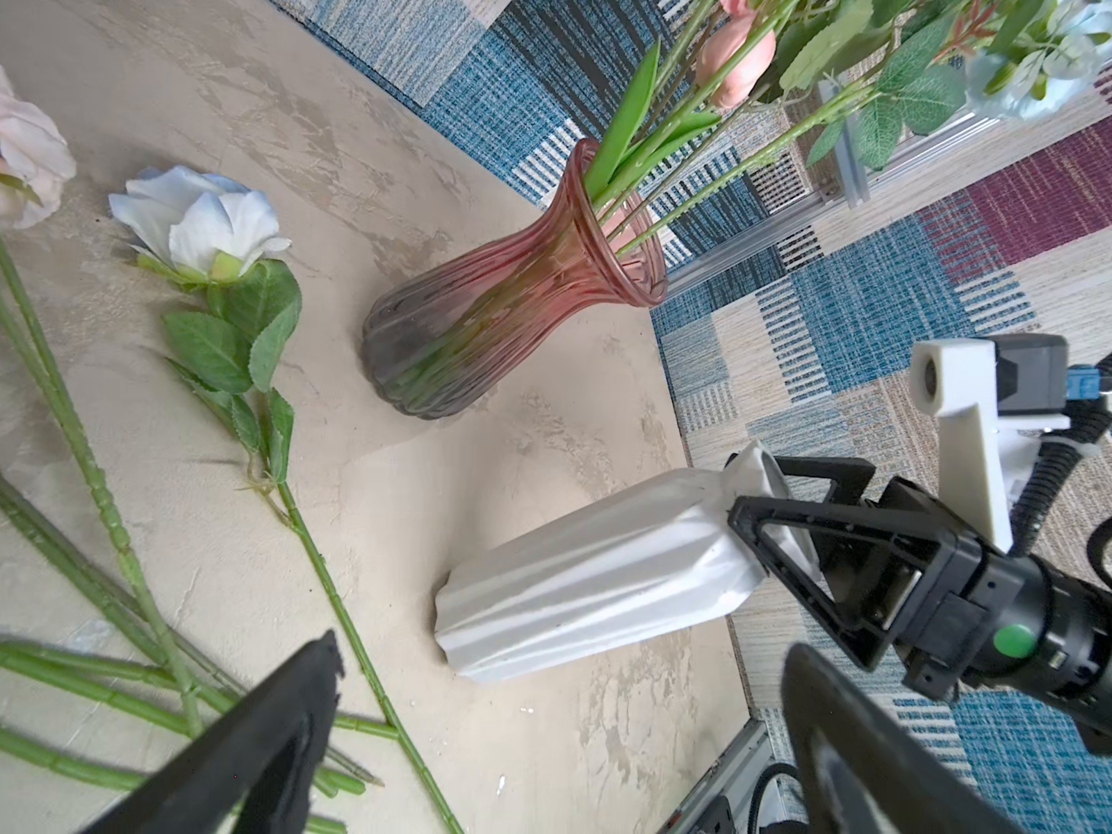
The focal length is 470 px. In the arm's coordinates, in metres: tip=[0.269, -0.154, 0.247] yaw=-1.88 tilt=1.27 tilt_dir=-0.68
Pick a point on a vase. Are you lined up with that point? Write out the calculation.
Vase: pixel (455, 328)
Where the gripper would land if it went straight down: (172, 728)
Gap right in the picture ~ 0.048 m
Gap up in the picture ~ 0.209 m
Picture right, in the arm's axes = (cos(yaw), sin(yaw)) = (cos(-1.88), sin(-1.88)) = (-0.304, -0.953)
Picture up, in the arm's axes = (-sin(yaw), cos(yaw)) = (0.953, -0.304)
Move = gap right * picture right + gap up * picture up = 0.048 * (-0.304, -0.953) + 0.209 * (0.953, -0.304) = (0.185, -0.109) m
New position = tip + move = (0.269, -0.154) + (0.185, -0.109) = (0.454, -0.263) m
Distance to move = sqrt(0.185**2 + (-0.109)**2) = 0.215 m
Lined up (within 0.02 m)? 0.215 >= 0.02, so no
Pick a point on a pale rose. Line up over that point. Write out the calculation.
Pale rose: pixel (728, 39)
Where the gripper would land if it went straight down: (172, 728)
Gap right in the picture ~ 0.043 m
Gap up in the picture ~ 0.264 m
Picture right, in the arm's axes = (cos(yaw), sin(yaw)) = (cos(-1.88), sin(-1.88)) = (-0.304, -0.953)
Picture up, in the arm's axes = (-sin(yaw), cos(yaw)) = (0.953, -0.304)
Move = gap right * picture right + gap up * picture up = 0.043 * (-0.304, -0.953) + 0.264 * (0.953, -0.304) = (0.239, -0.121) m
New position = tip + move = (0.269, -0.154) + (0.239, -0.121) = (0.508, -0.275) m
Distance to move = sqrt(0.239**2 + (-0.121)**2) = 0.268 m
Lined up already (within 0.02 m)? 0.268 >= 0.02, so no
